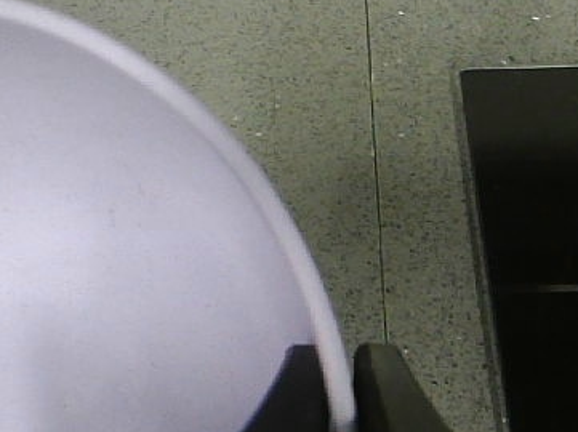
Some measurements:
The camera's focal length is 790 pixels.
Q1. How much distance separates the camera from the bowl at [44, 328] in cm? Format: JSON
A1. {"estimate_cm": 16.2}

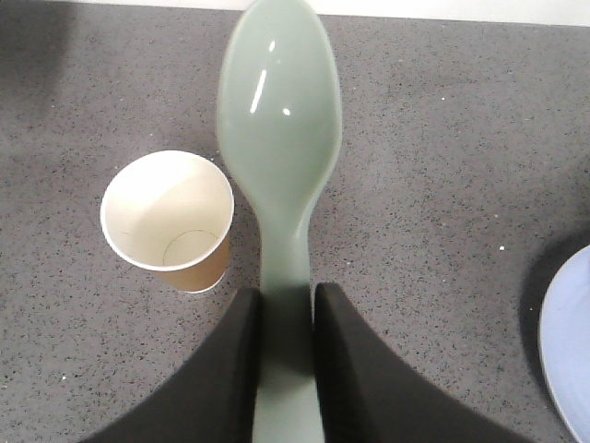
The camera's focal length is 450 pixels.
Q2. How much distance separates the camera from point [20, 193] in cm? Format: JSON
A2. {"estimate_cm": 44.8}

